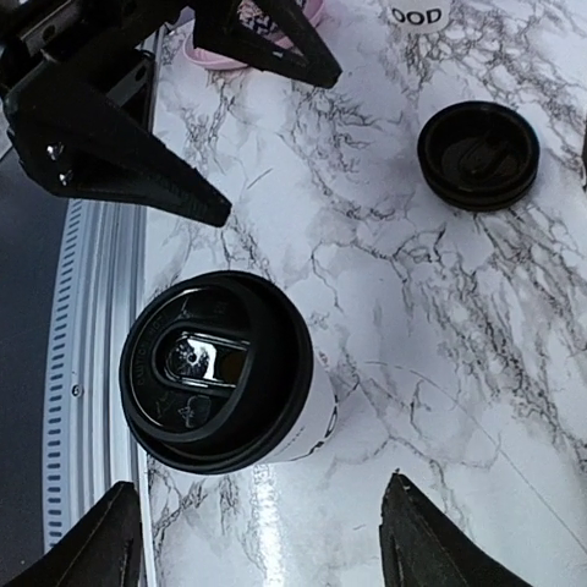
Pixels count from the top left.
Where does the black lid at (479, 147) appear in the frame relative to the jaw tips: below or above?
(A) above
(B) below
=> A
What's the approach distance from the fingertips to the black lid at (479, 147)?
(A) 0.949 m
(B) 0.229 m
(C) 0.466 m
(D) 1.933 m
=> B
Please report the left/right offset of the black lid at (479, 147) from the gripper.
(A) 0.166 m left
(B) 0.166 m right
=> B
